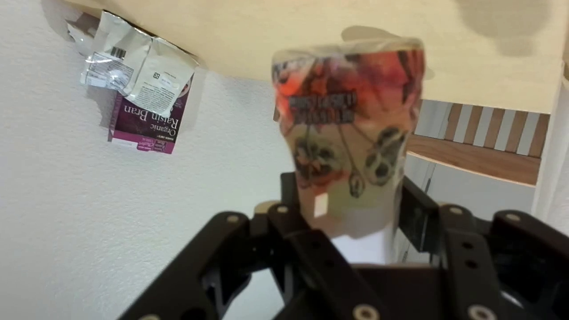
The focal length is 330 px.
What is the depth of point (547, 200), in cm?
34.8
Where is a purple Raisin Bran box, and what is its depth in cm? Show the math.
Position in the image: (141, 130)
Edge pixels: (114, 106), (180, 121)
Size in pixels = √((180 − 114)² + (121 − 106)²) = 68 px
Actual size ≈ 19.9 cm
Depth = focal length × actual size ÷ size in pixels = 330 × 19.9 ÷ 68 = 96.6 cm
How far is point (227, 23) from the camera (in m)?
0.595
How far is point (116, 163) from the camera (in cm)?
103.6
